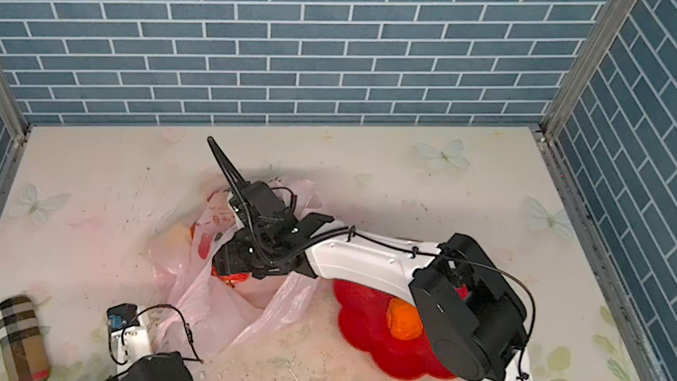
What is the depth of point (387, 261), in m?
0.618
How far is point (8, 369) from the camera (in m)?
0.866
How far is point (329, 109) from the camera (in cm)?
124.3
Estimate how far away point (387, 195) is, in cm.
112.3
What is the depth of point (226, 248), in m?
0.875
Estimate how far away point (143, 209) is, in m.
1.093
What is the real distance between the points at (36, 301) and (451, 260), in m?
0.702
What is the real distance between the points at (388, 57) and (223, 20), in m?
0.342
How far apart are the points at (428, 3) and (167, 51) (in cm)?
51.1
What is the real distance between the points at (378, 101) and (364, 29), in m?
0.196
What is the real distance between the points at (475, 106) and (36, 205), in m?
0.946
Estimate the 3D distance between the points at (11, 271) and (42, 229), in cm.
9.9
